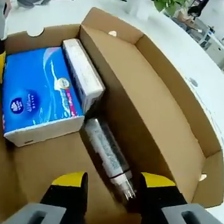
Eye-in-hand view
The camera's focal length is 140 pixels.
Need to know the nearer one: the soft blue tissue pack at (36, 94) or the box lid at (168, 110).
soft blue tissue pack
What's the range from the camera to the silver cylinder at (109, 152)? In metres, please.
0.162
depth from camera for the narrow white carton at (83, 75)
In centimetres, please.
16.7
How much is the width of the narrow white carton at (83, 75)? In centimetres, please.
3.1
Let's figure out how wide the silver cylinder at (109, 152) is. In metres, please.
0.029
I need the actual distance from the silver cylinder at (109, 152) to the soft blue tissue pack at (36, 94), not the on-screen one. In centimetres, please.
11.1
